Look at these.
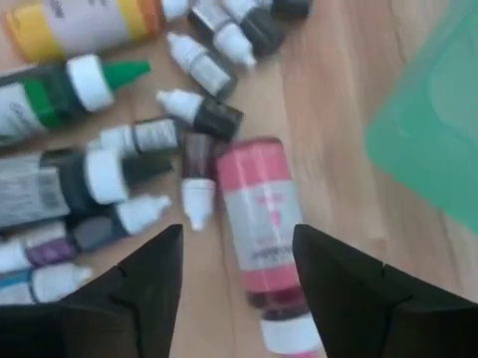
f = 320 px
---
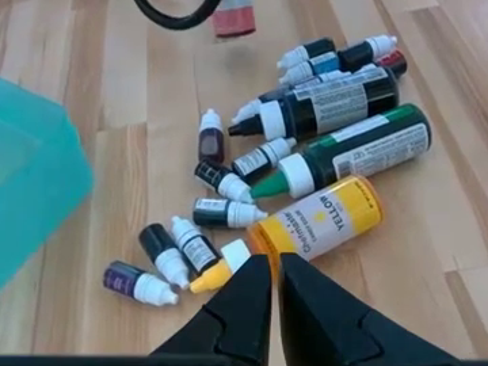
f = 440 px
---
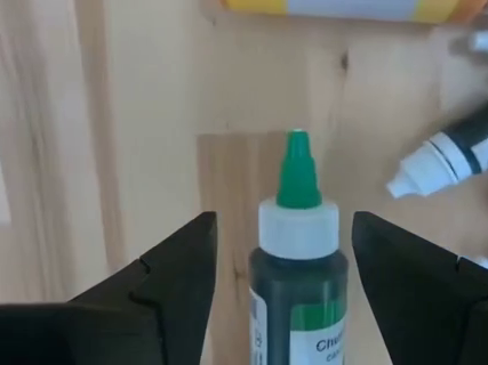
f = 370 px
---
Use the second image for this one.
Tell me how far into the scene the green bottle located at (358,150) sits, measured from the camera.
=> 27 centimeters
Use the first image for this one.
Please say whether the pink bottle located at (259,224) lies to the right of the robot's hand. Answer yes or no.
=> Yes
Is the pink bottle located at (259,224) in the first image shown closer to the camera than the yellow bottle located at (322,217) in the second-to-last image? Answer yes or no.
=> Yes
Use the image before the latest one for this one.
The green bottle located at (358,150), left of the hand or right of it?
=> Right
